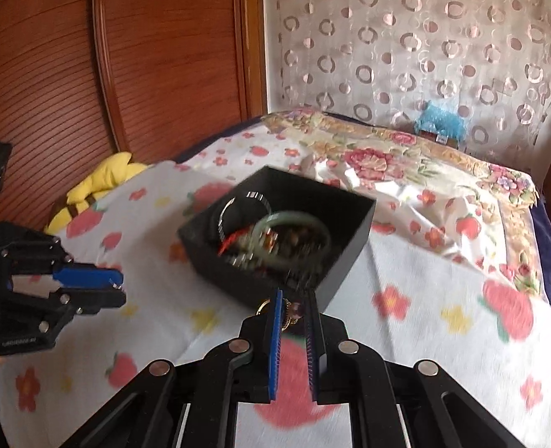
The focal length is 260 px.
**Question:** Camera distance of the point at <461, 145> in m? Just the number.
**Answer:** 1.41

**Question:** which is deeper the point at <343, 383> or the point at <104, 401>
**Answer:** point at <104, 401>

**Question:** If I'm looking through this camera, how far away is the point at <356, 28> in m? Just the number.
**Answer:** 1.41

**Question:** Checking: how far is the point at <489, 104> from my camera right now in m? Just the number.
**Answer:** 1.17

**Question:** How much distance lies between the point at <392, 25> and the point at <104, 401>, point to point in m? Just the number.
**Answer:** 2.13

